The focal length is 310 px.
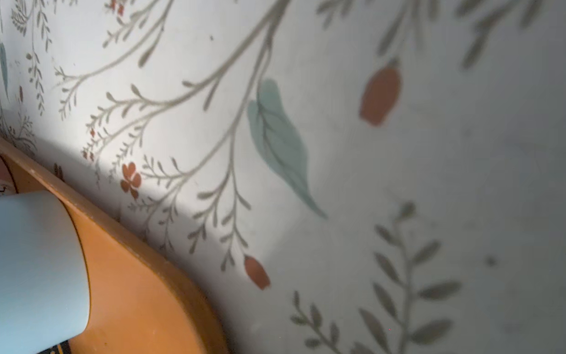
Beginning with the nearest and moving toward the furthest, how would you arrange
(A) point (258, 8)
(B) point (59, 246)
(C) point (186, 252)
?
1. (A) point (258, 8)
2. (C) point (186, 252)
3. (B) point (59, 246)

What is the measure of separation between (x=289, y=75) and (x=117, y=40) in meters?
0.074

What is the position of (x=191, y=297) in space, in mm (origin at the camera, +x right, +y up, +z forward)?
(-28, -34, 86)

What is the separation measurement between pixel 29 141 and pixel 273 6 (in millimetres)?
185

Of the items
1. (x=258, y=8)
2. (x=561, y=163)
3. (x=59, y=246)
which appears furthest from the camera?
(x=59, y=246)

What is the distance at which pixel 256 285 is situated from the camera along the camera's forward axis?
0.084 metres

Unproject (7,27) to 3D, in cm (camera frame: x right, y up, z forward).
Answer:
(-16.6, 8.5, 16.5)

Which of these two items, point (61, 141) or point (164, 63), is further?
point (61, 141)

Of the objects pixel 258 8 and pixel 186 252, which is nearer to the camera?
pixel 258 8

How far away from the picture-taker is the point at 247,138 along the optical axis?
81 millimetres

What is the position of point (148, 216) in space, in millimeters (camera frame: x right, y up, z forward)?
(-51, -14, 109)

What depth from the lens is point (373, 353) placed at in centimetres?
6.8

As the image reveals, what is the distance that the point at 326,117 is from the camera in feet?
0.228

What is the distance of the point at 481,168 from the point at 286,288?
0.047 m

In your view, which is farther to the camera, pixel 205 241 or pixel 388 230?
pixel 205 241

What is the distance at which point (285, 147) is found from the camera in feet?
0.247

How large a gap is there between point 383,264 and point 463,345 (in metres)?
0.018

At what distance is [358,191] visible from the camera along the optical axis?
68mm

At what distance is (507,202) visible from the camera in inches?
2.20

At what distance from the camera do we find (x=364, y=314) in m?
0.069

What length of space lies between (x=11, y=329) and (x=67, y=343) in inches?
2.71

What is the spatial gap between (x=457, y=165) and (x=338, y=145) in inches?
0.82

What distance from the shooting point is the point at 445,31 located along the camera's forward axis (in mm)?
58
